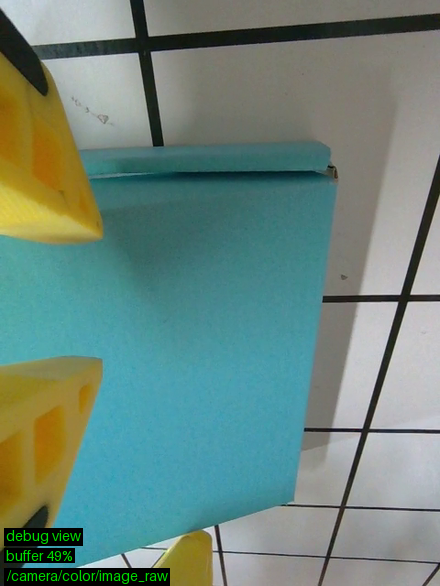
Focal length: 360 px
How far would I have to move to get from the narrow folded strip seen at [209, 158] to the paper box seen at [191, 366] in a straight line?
Approx. 2.7 inches.

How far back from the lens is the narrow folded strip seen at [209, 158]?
Approx. 4.3 inches.

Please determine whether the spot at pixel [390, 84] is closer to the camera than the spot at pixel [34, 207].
No.

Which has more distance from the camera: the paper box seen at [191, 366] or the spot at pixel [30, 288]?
The paper box seen at [191, 366].

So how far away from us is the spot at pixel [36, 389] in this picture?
Approx. 2.5 inches.

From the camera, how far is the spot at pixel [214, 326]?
Approx. 4.6 inches.

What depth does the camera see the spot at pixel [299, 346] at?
Approx. 5.2 inches.

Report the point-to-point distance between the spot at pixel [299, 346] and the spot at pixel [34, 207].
Approx. 3.9 inches.

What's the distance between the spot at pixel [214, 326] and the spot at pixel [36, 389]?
Approx. 2.4 inches.

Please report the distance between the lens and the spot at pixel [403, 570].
Approx. 13.3 inches.

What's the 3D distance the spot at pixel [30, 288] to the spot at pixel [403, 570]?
Approx. 16.6 inches.

